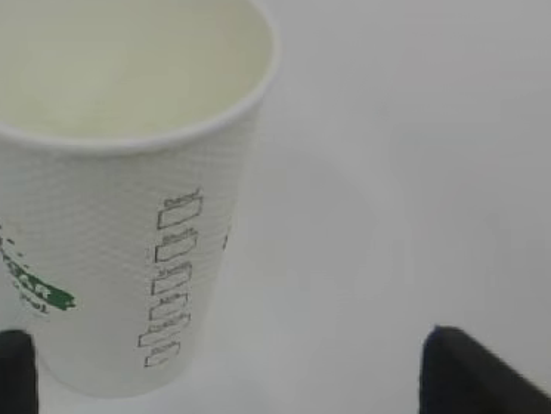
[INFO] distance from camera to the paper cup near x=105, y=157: 5.6 inches.
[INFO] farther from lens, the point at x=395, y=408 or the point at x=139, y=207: The point at x=395, y=408.
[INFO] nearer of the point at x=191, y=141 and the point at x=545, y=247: The point at x=191, y=141.
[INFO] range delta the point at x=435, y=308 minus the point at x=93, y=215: 4.7 inches.
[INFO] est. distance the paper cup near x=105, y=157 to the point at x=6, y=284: 5.4 inches.
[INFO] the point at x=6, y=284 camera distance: 10.2 inches.
